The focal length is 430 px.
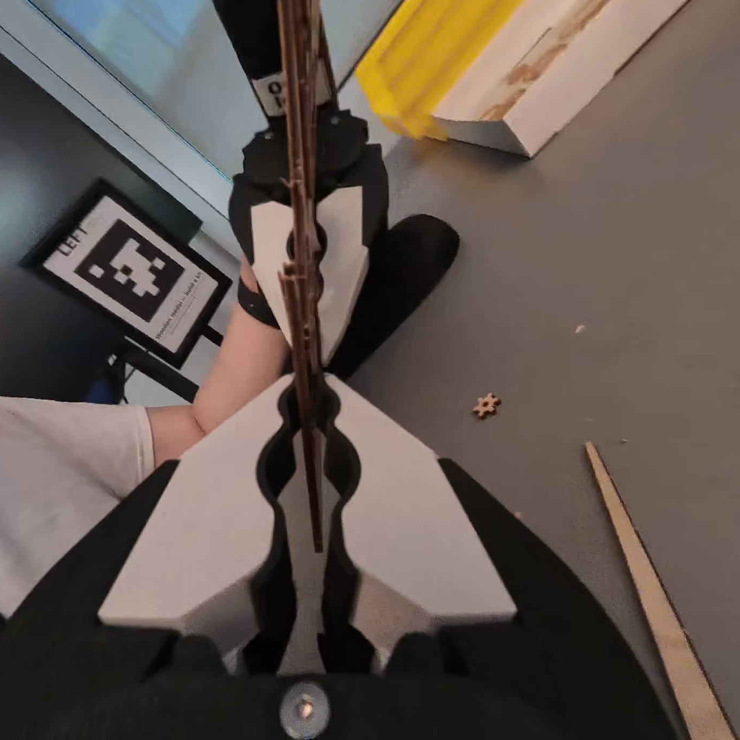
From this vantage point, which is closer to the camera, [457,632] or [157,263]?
[457,632]

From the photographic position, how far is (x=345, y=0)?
2.423 metres

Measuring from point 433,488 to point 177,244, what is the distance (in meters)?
0.937

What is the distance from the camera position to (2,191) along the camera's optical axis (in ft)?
4.025

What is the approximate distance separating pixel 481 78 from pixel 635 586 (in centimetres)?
46.8

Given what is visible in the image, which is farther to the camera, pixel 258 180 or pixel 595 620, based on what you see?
pixel 258 180

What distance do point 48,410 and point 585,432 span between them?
401mm

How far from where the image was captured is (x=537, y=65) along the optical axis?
405 millimetres

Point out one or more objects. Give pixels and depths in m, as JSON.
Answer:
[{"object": "grey counter", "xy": [634, 339], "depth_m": 0.171}]

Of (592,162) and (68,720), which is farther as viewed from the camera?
(592,162)

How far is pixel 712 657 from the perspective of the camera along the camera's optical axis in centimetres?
10.2

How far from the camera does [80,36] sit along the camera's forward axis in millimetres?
2301

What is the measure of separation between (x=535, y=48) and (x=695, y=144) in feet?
0.962

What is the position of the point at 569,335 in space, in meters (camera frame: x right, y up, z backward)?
(0.080, 0.013, -0.194)

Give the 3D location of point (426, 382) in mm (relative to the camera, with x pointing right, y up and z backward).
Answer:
(30, -9, -249)

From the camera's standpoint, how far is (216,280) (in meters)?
0.922

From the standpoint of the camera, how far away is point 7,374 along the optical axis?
151.1cm

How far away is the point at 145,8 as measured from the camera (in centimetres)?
229.5
